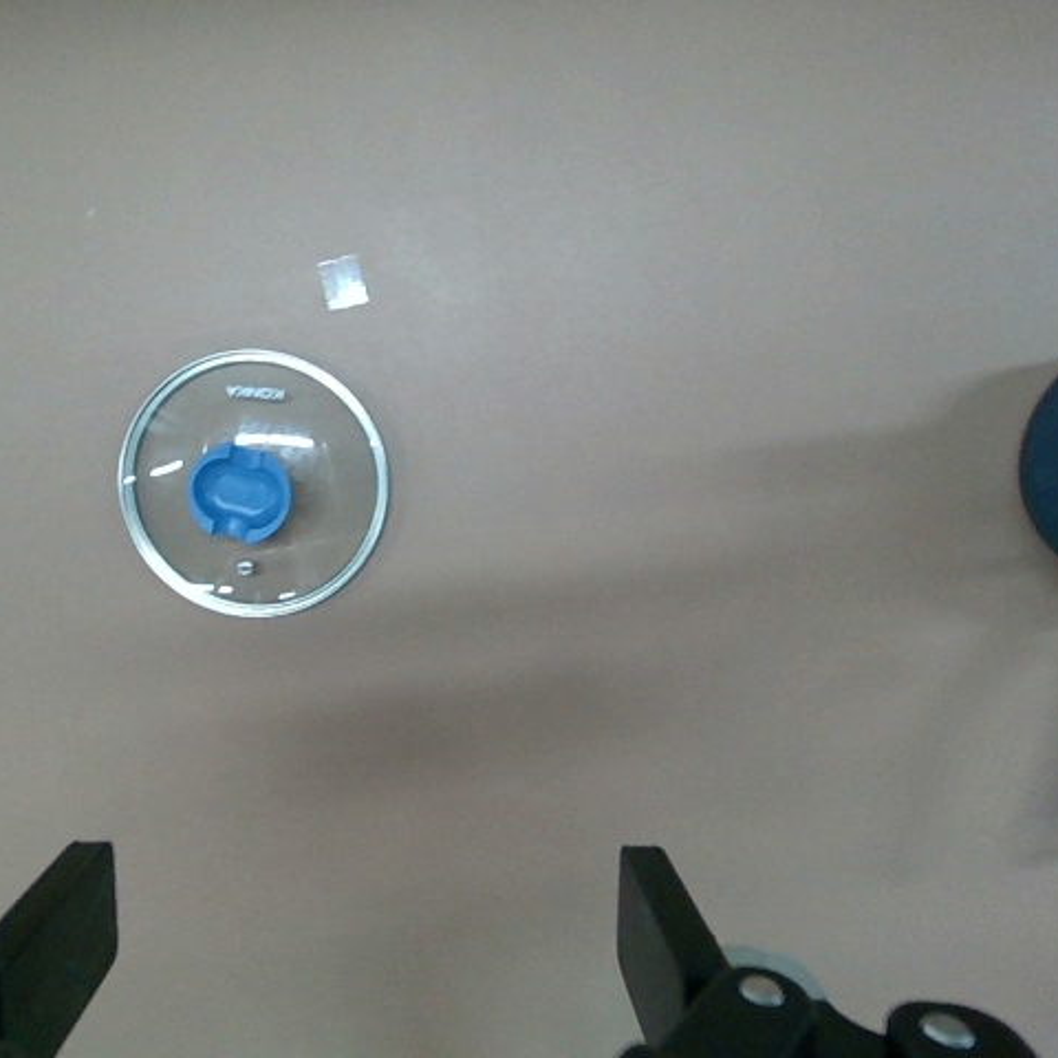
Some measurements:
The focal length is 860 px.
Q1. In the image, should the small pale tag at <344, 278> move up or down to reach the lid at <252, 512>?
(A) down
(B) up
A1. A

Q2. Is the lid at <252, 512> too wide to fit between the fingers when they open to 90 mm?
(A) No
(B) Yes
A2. B

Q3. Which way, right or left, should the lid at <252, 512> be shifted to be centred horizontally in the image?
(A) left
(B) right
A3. B

